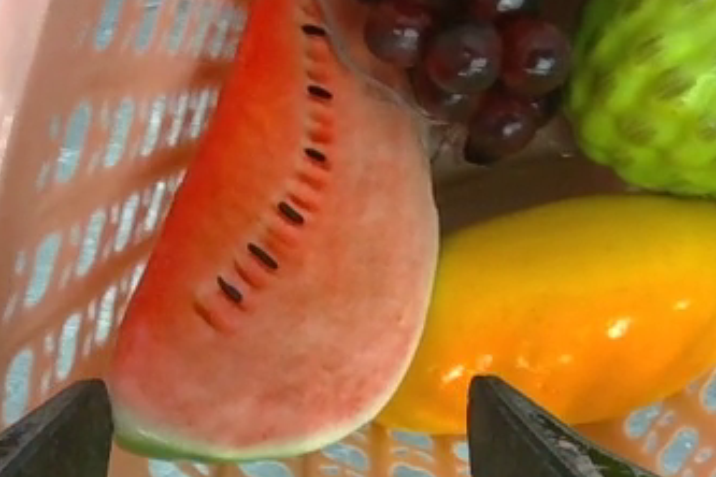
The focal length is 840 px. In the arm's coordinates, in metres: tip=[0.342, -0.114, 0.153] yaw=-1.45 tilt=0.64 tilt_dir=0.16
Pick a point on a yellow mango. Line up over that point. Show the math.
Yellow mango: at (598, 301)
Where the gripper would land: (301, 244)
Gap right in the image ≈ 0.076 m
Gap up in the image ≈ -0.001 m
Image right, in the arm's axes = (cos(yaw), sin(yaw)) = (cos(-1.45), sin(-1.45)) = (0.121, -0.993)
Image up, in the arm's axes = (-sin(yaw), cos(yaw)) = (0.993, 0.121)
Move = gap right · image right + gap up · image up = 0.076 · (0.121, -0.993) + (-0.001) · (0.993, 0.121) = (0.008, -0.076) m
New position = tip + move = (0.342, -0.114) + (0.008, -0.076) = (0.350, -0.190) m
Distance to move = √(0.008² + (-0.076)²) = 0.076 m
Lined up to begin with (within 0.02 m)? 0.076 ≥ 0.02, so no
